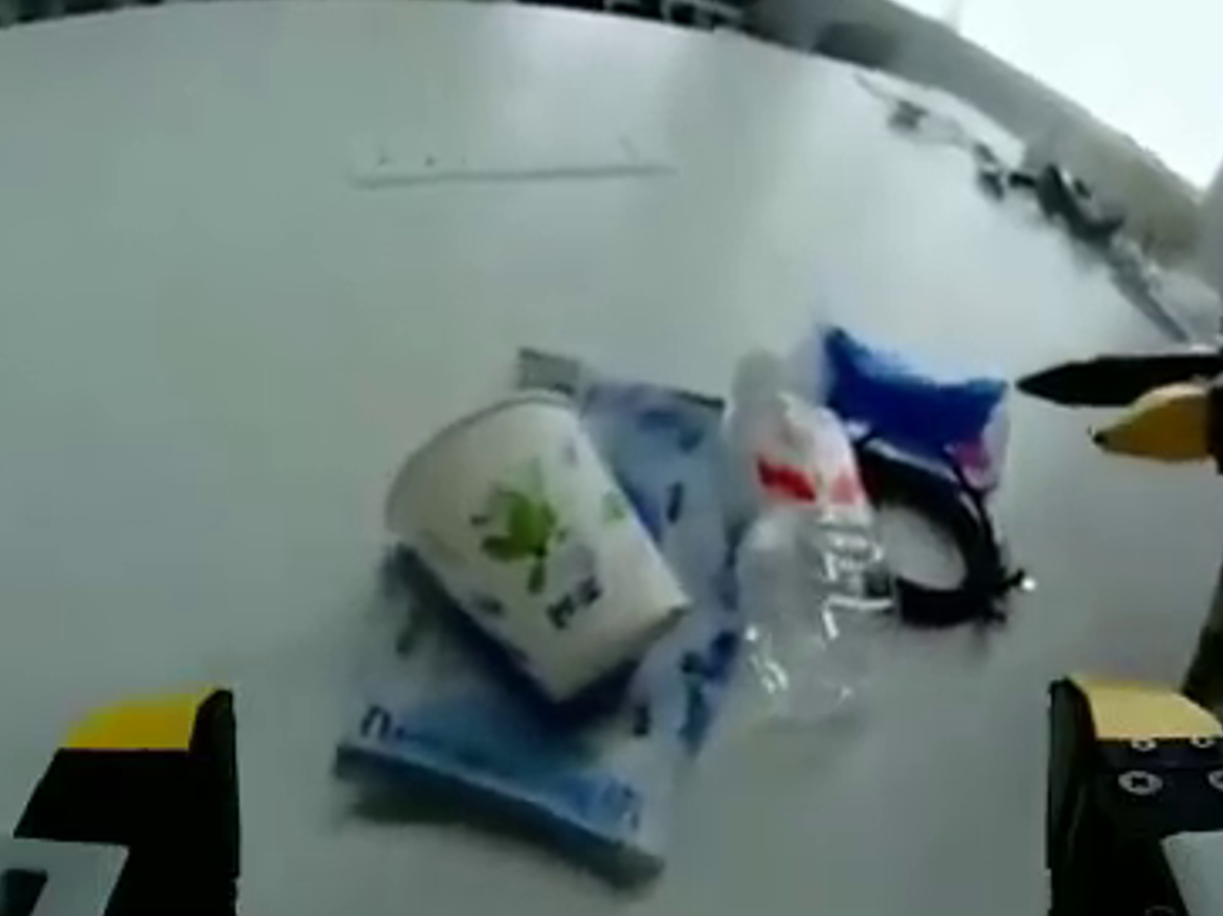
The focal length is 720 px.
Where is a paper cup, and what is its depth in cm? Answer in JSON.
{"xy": [510, 506], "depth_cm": 20.1}
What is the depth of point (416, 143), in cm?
52.6
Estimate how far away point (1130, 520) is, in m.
0.423
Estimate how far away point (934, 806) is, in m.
0.228
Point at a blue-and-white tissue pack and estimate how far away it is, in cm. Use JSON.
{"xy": [443, 725], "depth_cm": 20.0}
